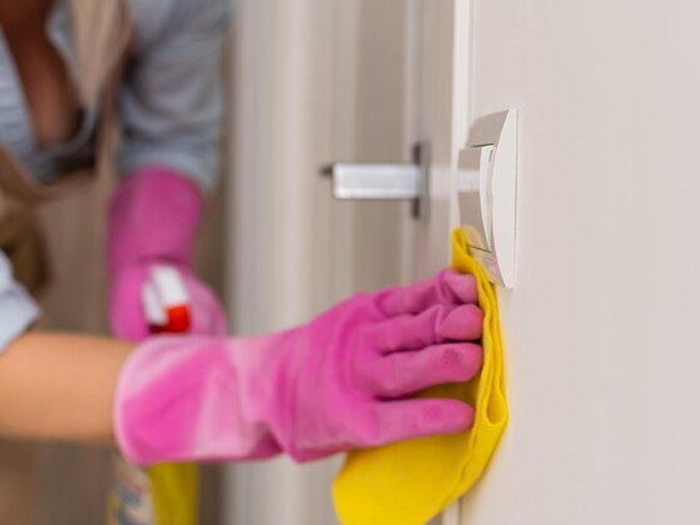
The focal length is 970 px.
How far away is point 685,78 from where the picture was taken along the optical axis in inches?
9.5

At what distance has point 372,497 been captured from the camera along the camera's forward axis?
0.47 metres

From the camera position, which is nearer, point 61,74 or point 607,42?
point 607,42

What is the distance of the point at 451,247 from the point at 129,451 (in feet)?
0.84

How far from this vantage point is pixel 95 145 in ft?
3.26

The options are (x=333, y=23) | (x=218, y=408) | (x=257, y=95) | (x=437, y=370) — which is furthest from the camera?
(x=257, y=95)

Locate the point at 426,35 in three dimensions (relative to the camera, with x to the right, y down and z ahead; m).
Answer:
(0.04, -0.13, 0.56)

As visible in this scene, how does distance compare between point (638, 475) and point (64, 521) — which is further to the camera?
point (64, 521)

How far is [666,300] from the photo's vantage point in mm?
251

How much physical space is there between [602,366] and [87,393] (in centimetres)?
41

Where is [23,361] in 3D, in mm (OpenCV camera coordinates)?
(-212, 65, 628)

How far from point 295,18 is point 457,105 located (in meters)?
0.34

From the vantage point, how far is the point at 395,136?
0.66m

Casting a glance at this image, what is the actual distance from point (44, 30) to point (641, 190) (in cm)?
78

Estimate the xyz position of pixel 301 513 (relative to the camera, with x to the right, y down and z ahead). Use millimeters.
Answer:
(-39, 200, 776)

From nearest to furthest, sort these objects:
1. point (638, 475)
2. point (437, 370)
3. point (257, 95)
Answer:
point (638, 475) → point (437, 370) → point (257, 95)

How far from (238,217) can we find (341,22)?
1.20ft

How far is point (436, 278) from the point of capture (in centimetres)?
46

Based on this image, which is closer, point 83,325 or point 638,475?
point 638,475

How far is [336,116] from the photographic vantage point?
0.73m

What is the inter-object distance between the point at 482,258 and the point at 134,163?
72 centimetres

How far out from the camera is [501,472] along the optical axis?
1.30 ft

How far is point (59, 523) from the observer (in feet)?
4.61
